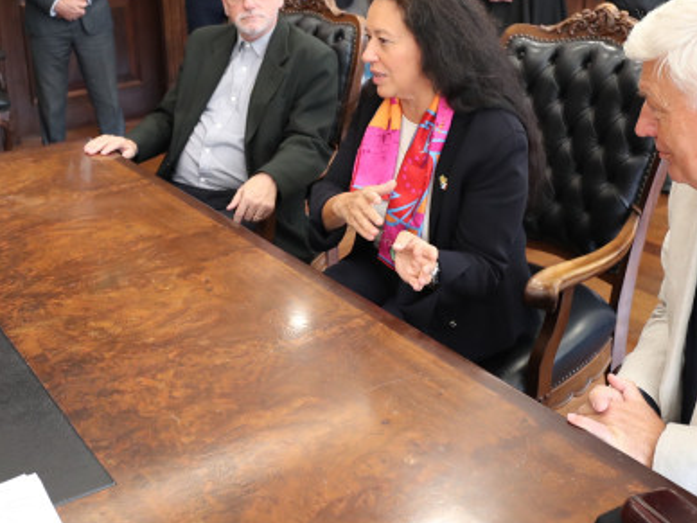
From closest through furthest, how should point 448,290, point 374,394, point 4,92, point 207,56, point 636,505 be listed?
point 636,505, point 374,394, point 448,290, point 207,56, point 4,92

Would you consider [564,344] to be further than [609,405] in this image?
Yes

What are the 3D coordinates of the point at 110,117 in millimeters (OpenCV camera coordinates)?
(-1112, -669, 3754)

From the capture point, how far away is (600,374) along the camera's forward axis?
6.67ft

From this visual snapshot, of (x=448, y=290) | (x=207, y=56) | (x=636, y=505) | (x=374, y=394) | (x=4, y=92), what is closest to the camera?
(x=636, y=505)

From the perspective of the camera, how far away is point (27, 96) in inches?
172

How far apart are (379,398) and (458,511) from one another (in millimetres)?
204

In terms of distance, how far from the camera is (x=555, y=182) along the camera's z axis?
2.10m

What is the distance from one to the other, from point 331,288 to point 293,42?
111 cm

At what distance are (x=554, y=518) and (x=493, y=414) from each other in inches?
6.8

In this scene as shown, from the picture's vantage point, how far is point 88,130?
459 cm

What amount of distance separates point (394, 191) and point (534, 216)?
17.3 inches

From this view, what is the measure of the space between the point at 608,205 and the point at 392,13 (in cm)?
66

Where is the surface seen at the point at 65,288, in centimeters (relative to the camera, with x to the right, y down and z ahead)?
(-46, 5, 132)

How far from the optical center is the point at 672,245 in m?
1.40

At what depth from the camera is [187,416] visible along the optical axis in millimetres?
1029

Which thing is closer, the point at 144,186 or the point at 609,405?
the point at 609,405

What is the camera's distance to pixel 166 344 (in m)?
1.18

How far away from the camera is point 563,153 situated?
2.08m

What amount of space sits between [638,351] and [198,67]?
4.78 ft

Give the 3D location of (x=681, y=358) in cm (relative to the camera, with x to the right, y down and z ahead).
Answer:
(47, 13, 134)

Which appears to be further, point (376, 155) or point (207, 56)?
point (207, 56)

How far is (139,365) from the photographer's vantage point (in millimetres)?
1124
